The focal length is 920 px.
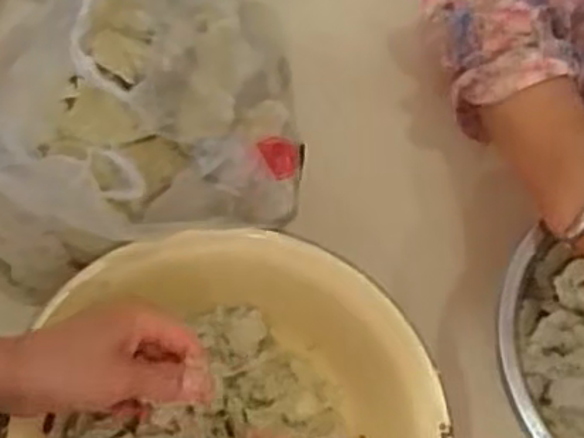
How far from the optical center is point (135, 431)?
60.0cm

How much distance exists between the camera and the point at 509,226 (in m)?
0.741

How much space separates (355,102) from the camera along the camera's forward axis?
0.779 m

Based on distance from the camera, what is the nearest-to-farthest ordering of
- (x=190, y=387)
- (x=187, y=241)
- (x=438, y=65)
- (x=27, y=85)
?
(x=190, y=387)
(x=187, y=241)
(x=27, y=85)
(x=438, y=65)

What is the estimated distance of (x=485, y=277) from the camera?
73.5cm

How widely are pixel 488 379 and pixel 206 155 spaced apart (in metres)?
0.289

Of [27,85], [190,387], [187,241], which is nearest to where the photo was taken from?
[190,387]

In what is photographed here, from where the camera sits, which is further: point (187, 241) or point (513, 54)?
point (513, 54)

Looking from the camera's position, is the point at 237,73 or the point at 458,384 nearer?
the point at 237,73

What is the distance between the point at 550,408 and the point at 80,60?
41.5 cm

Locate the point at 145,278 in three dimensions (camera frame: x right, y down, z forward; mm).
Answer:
(-101, 41, 627)

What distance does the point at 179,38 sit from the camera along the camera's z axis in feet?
2.115

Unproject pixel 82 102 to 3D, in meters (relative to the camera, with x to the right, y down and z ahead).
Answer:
(-0.150, -0.083, 0.650)

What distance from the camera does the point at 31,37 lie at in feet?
2.156

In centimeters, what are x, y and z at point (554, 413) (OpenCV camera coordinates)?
(18.5, 13.8, 66.7)

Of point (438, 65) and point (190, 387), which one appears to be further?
point (438, 65)

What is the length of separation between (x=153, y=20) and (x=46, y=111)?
0.104 meters

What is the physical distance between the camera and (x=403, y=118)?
0.772 metres

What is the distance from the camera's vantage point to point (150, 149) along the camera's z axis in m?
0.661

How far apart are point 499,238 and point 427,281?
0.065m

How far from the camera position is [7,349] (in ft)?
1.563

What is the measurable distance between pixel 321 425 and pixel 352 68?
30.8 cm

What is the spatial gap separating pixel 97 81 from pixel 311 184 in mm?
215
